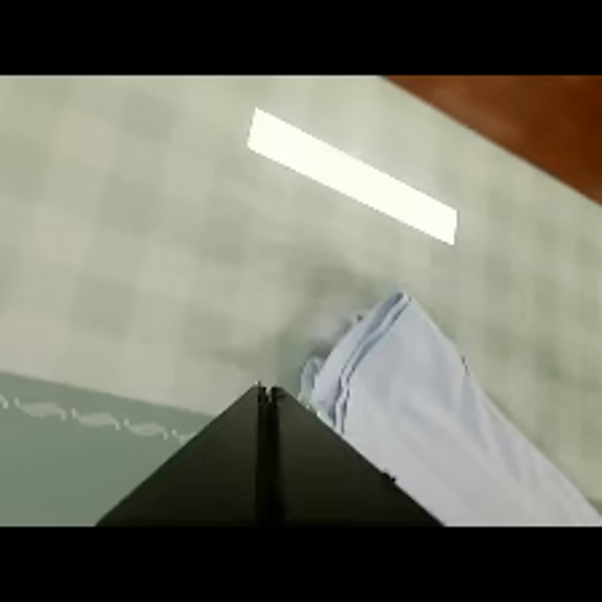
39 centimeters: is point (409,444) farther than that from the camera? yes
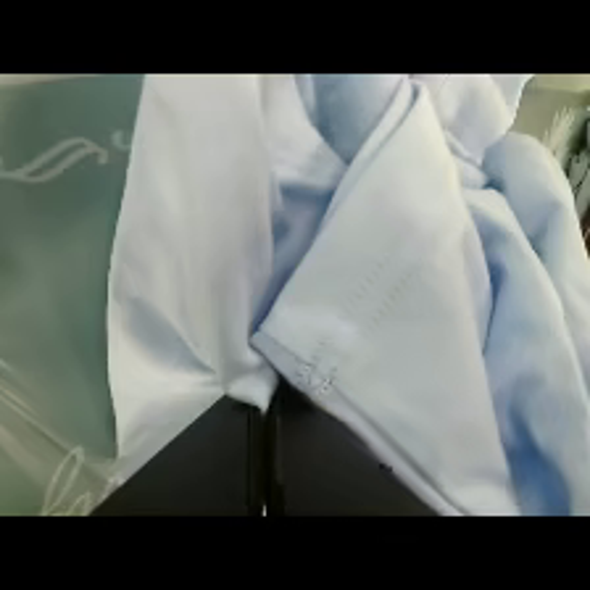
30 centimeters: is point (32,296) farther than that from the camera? no
